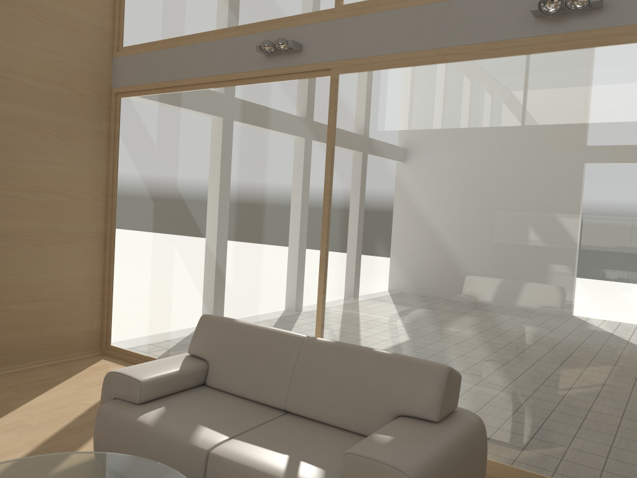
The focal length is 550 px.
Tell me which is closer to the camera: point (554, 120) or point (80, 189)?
point (554, 120)

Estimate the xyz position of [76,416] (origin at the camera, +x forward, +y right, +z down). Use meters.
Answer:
(4.01, -1.76, 1.29)

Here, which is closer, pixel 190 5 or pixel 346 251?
pixel 346 251

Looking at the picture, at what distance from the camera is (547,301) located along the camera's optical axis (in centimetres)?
325

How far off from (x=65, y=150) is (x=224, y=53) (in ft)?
5.98

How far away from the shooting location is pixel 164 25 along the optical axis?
514 cm

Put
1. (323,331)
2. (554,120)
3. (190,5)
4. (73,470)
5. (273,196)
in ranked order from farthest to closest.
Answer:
(190,5), (273,196), (323,331), (554,120), (73,470)

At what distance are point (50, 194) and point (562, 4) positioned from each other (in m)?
4.43

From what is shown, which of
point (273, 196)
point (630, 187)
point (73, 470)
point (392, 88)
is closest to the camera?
point (73, 470)

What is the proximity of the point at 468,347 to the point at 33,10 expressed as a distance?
459cm

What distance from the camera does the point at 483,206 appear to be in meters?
3.46

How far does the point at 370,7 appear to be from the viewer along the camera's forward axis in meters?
3.90

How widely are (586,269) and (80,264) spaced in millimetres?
4478

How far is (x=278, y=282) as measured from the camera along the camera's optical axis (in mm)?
4413

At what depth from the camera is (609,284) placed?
3.07 meters

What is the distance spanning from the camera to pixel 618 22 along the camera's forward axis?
3.03 meters

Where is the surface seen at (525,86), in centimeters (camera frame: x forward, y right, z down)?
(332, 124, -92)

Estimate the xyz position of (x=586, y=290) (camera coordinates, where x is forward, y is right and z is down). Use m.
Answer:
(3.14, 1.53, 0.29)

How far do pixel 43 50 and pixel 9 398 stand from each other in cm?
301

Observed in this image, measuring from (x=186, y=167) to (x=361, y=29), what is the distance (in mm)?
2020

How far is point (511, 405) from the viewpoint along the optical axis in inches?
133

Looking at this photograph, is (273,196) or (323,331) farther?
(273,196)

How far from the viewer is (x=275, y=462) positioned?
2536 mm
